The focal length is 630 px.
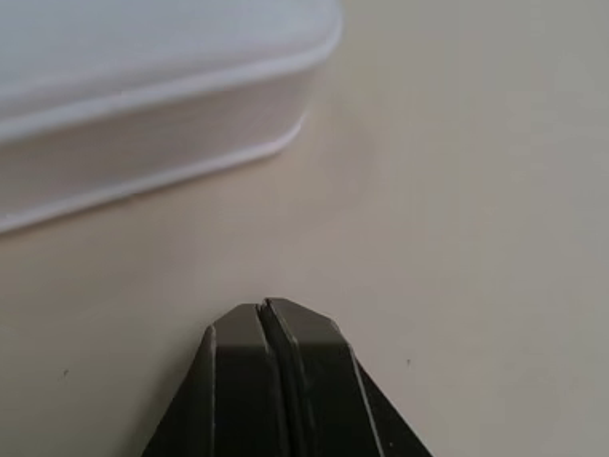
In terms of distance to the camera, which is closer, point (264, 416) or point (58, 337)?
point (264, 416)

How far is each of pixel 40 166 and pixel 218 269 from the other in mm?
33

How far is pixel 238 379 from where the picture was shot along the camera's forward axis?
0.068m

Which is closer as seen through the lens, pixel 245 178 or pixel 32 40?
pixel 32 40

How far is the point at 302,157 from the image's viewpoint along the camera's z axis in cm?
12.0

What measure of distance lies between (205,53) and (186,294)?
37 millimetres

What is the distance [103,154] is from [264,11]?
3.2cm

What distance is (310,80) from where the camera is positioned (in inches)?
3.96

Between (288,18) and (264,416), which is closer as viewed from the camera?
(264,416)

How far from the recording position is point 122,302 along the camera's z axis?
3.77 inches

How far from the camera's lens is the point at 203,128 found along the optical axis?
3.73 inches

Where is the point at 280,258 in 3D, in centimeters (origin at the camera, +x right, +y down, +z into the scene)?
(-0.4, 0.5, 10.5)

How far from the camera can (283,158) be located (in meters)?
0.117

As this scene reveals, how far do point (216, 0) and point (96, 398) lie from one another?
0.060 m

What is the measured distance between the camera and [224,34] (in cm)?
8.9

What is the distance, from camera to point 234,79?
8.9 centimetres

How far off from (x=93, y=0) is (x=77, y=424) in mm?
59

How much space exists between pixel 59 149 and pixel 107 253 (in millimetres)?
23

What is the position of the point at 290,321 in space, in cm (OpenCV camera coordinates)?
(-0.2, 1.2, 8.0)

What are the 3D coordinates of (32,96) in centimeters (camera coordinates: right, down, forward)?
(-3.4, -1.7, 7.6)

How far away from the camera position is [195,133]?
0.095m
